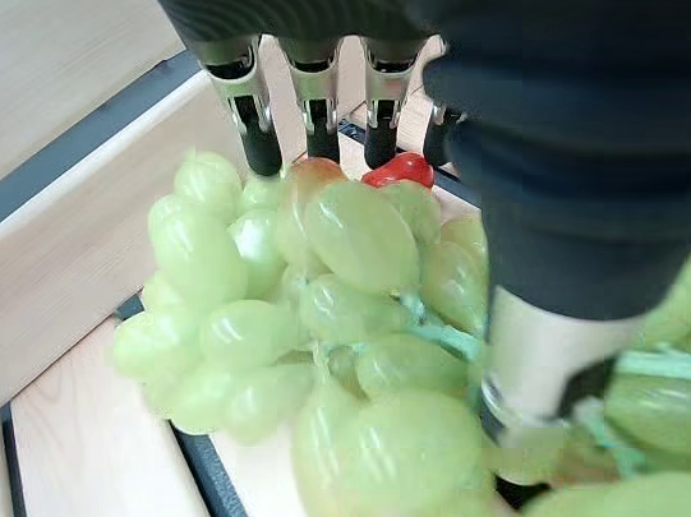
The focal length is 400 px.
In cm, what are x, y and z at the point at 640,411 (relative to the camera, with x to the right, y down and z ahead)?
(6.9, 3.6, 8.8)

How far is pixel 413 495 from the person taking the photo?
85mm

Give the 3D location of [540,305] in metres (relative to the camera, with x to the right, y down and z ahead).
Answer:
(0.030, 0.007, 0.059)

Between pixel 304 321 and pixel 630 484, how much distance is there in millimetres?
84

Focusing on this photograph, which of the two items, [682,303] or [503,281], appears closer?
[503,281]

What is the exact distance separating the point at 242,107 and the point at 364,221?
5.8cm

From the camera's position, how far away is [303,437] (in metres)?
0.103

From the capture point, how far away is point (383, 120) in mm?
154

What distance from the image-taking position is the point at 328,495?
94 millimetres

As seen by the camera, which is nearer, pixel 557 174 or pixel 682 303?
pixel 557 174

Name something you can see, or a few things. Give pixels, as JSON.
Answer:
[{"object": "small red fruit", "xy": [397, 169]}]

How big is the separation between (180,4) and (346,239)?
57 millimetres

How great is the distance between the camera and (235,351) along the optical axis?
121 mm

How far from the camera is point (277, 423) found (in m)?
0.122

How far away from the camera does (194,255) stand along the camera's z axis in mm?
128

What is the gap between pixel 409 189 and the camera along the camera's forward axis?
0.469 feet

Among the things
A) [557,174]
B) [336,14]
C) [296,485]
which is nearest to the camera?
[557,174]

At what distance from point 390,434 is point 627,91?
76 mm
